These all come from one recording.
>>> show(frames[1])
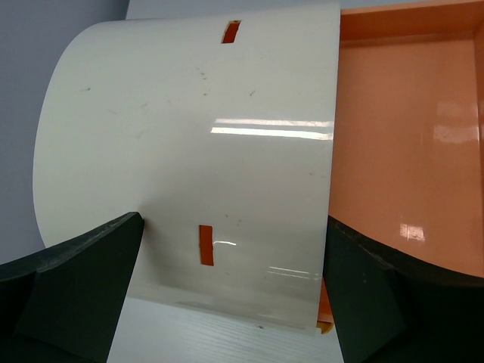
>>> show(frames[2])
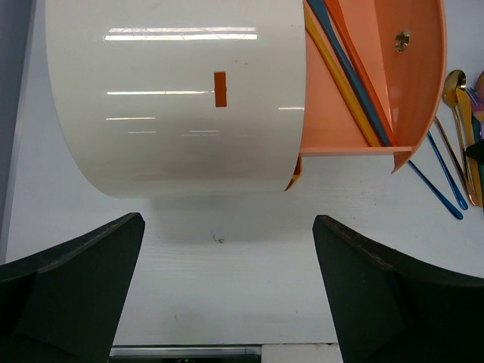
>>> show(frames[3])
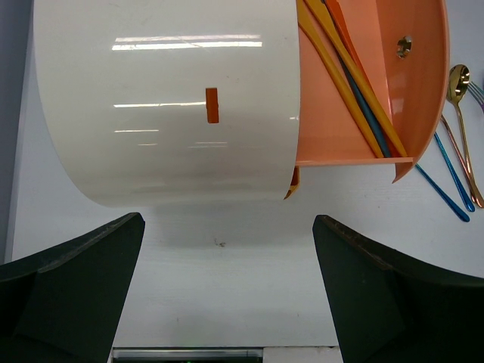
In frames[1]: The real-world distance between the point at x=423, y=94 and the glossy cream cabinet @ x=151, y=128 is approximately 6.7 inches.
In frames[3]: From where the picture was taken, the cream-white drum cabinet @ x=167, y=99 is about 7.0 inches away.
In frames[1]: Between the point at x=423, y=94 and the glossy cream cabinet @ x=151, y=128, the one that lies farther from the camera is the point at x=423, y=94.
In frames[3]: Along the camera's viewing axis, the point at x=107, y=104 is 7.0 inches out.
